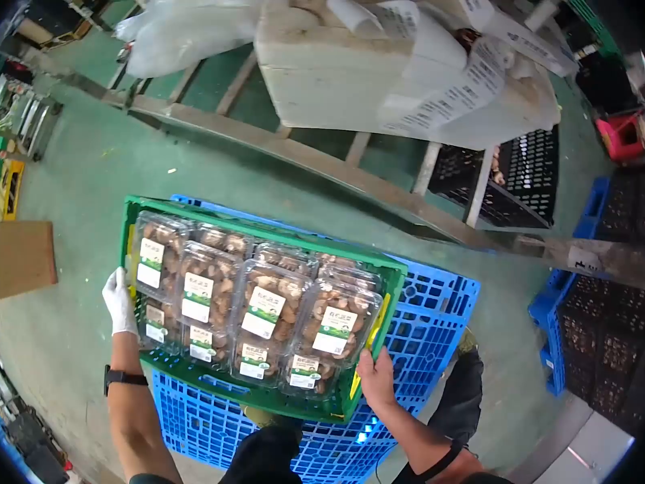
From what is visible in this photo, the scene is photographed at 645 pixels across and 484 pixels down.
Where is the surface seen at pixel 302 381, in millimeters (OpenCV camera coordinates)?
(-43, 317, 497)

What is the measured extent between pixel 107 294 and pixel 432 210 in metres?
0.698

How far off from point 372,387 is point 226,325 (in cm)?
30.4

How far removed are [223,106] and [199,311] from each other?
408mm

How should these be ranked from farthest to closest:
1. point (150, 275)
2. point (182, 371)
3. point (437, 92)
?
point (182, 371) > point (150, 275) > point (437, 92)

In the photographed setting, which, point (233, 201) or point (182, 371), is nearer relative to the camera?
point (182, 371)

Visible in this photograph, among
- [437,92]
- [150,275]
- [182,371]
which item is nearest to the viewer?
[437,92]

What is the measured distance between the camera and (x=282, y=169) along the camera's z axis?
29.28 inches

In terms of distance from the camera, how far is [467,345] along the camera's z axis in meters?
0.791

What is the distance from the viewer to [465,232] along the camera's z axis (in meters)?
0.463

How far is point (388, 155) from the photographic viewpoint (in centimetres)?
74.4

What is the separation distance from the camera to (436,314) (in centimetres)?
68.6

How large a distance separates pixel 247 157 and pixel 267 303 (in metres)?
0.520

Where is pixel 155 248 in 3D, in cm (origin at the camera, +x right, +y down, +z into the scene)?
(-32.1, 1.5, 39.8)

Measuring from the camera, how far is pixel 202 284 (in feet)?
1.340

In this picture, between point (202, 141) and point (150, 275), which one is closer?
point (150, 275)

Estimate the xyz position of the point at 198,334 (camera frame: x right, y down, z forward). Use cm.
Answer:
(-28.1, 21.4, 48.5)

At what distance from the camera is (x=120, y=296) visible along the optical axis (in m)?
0.363

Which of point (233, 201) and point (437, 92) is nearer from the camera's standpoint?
point (437, 92)

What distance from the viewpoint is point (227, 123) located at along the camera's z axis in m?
0.427

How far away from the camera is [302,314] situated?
0.444m

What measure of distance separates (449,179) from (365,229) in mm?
327

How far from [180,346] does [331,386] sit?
15.14 inches
